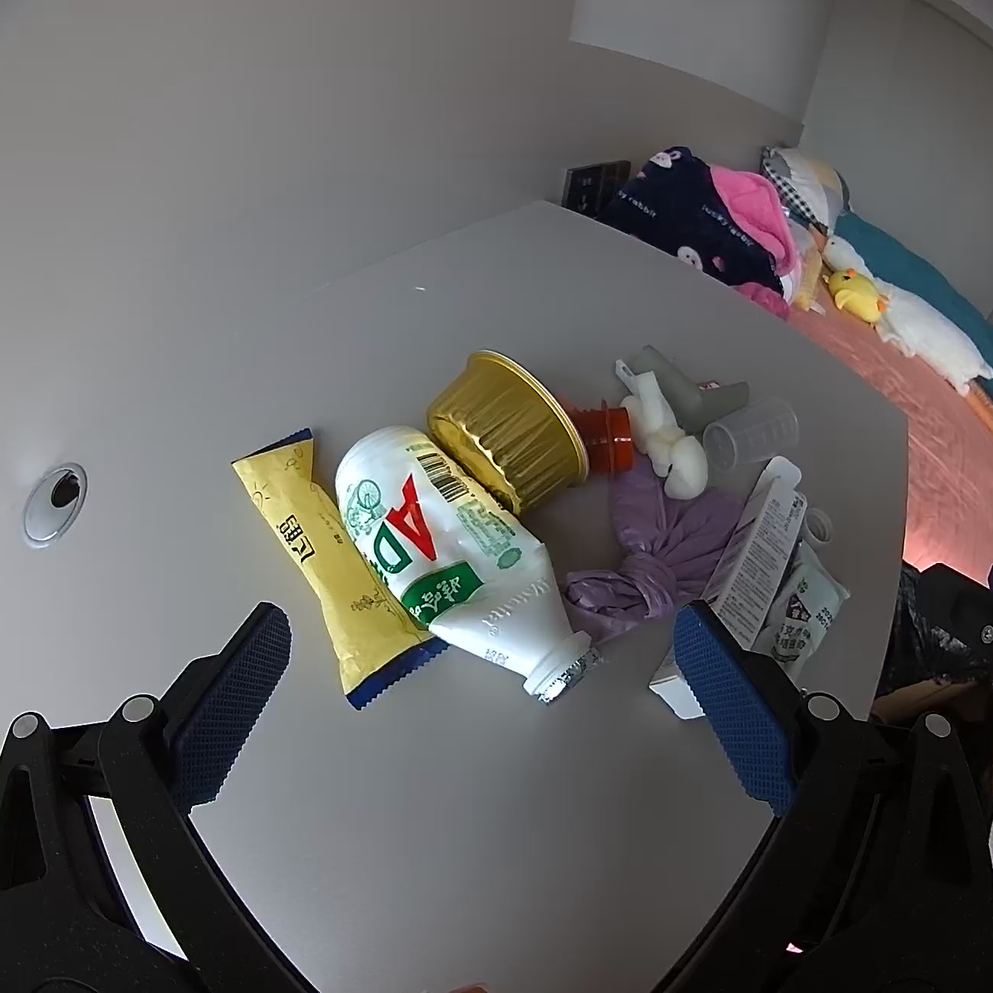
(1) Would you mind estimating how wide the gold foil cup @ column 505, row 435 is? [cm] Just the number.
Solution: 6.8
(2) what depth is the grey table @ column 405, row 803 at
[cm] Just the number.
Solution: 15.4
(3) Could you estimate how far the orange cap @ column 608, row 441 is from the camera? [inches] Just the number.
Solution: 8.8
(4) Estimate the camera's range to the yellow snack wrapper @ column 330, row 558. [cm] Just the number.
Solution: 18.6
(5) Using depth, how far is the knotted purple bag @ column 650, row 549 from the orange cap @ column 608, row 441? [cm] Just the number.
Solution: 5.6
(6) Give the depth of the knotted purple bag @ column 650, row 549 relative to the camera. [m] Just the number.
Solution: 0.212
